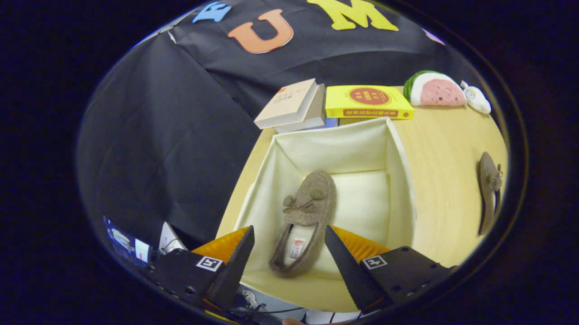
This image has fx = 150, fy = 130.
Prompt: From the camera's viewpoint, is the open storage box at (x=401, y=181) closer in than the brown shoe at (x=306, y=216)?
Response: yes

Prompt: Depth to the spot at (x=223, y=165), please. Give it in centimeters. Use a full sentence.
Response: The spot at (x=223, y=165) sits 85.0 cm from the camera.

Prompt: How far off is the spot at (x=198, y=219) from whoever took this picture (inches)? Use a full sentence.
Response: Relative to the camera, the spot at (x=198, y=219) sits at a depth of 29.4 in.

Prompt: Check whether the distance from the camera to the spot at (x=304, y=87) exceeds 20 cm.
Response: yes

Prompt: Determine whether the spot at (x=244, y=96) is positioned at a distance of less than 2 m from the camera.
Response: yes

